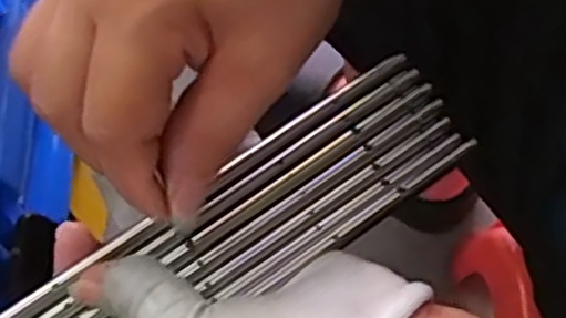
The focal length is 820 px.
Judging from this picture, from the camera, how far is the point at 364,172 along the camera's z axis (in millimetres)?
323

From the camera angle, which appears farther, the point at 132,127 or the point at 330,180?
the point at 330,180

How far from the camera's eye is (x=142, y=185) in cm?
26.1

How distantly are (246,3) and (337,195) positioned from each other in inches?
4.05

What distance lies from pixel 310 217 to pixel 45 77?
112 millimetres

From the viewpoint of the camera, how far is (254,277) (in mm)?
299

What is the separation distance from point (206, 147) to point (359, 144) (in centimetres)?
8.4

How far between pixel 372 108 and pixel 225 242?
81 mm

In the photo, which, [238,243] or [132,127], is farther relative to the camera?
[238,243]

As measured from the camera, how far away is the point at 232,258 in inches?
12.06

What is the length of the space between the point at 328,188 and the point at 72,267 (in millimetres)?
101

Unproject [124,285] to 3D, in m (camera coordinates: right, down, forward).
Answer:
(-0.054, 0.043, 0.276)

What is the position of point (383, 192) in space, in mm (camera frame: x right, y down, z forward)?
(39, 13, 316)

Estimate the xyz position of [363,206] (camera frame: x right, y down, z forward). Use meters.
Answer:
(0.031, 0.018, 0.314)

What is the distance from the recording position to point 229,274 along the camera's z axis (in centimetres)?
30.4

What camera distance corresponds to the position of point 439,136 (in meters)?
0.33

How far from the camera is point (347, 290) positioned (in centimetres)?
26.3

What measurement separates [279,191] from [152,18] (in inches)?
4.12

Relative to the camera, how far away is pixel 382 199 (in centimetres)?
31.3

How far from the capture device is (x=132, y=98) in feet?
0.79
